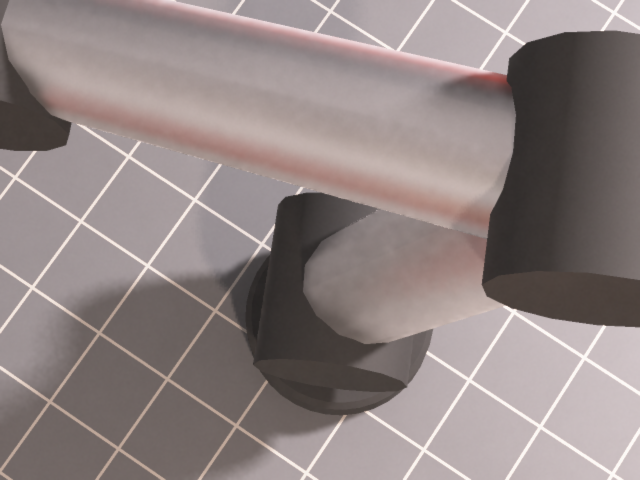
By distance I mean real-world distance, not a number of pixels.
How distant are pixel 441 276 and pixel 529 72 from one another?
0.135 m

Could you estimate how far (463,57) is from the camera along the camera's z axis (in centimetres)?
107.8

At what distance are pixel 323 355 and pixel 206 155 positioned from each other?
0.631 feet

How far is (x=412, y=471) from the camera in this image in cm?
100.7

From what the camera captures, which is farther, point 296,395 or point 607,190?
point 296,395

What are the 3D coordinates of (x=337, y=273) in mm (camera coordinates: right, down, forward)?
(10, 18, 846)

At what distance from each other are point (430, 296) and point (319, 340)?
137mm

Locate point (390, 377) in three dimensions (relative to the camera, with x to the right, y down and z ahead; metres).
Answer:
(0.041, 0.080, 0.898)

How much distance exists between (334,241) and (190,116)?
0.178 metres

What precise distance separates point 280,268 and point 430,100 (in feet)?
0.911

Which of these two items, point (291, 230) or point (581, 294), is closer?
point (581, 294)

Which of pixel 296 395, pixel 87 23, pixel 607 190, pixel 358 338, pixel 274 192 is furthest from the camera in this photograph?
pixel 274 192

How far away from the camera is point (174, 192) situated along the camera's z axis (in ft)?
3.453

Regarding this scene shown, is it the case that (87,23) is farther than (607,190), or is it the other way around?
(87,23)

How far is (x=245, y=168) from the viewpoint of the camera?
0.723 meters

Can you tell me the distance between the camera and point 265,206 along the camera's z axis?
41.36 inches

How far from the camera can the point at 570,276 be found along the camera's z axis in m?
0.604

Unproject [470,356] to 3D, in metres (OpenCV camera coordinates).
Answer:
(0.100, 0.078, 1.026)

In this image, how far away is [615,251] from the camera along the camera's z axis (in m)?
0.597

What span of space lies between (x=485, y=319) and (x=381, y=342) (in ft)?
0.529

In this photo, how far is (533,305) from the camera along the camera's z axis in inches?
26.10

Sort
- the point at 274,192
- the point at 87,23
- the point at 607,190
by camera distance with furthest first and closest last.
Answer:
the point at 274,192 → the point at 87,23 → the point at 607,190

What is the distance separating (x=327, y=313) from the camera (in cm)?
87.4
